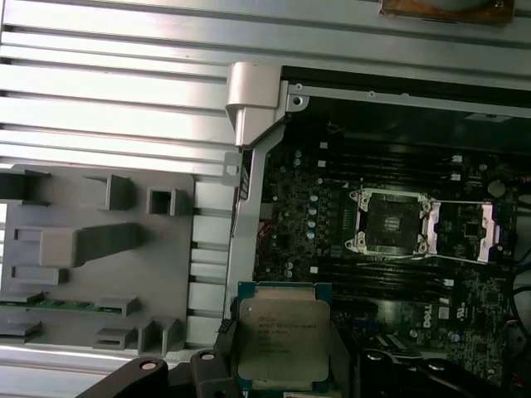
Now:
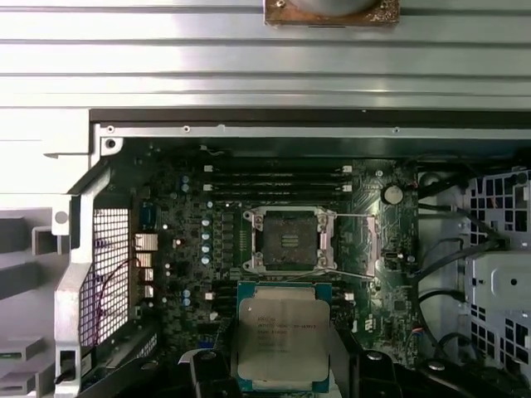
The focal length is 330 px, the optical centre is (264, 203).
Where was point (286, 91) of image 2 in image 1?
hidden
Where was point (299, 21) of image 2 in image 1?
[415, 12]
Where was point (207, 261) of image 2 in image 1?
[312, 236]
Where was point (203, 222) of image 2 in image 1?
[312, 197]
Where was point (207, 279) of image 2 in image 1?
[308, 254]
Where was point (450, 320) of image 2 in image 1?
out of view
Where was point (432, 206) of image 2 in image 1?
[528, 205]
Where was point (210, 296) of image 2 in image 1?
[315, 270]
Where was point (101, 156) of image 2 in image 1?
[286, 112]
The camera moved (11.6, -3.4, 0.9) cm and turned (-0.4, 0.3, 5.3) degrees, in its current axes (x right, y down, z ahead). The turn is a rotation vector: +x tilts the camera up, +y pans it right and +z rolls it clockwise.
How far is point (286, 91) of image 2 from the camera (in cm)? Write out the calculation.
Match in image 1: hidden, so can't triangulate
Depth ≈ 38.8 cm
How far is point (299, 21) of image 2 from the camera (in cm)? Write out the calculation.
Match in image 1: (415, 12)
Lens distortion: small
Corrected for the turn = (415, 12) rotated by (0.4, -0.3, -5.3) degrees = (395, -4)
Shift in x = 395 − 299 = 96 px
Pixels from centre = 395 − 264 = 131 px
Depth = (focal length × move right − pixels from centre × move ahead) / shift = (330 × 11.6 − 131 × 0.9) / 96 = (3828 − 117.9) / 96 = 3710.1 / 96 = 38.6 cm
